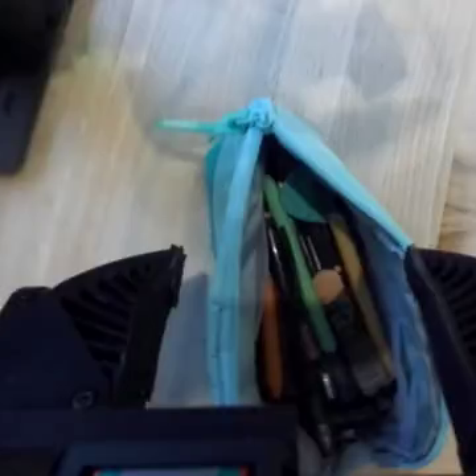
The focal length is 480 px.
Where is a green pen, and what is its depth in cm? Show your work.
Position in the image: (283, 222)
Opposite edges: (266, 176), (331, 352)
Apparent span = sqrt((331 - 266)^2 + (352 - 176)^2) = 188 px
Real span: about 11.7 cm
Depth = focal length * real span / apparent span = 480 * 11.7 / 188 = 29.9 cm
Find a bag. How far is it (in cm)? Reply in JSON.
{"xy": [405, 447], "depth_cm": 27.8}
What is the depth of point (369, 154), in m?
0.349
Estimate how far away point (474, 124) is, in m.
0.360
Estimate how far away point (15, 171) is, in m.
0.318
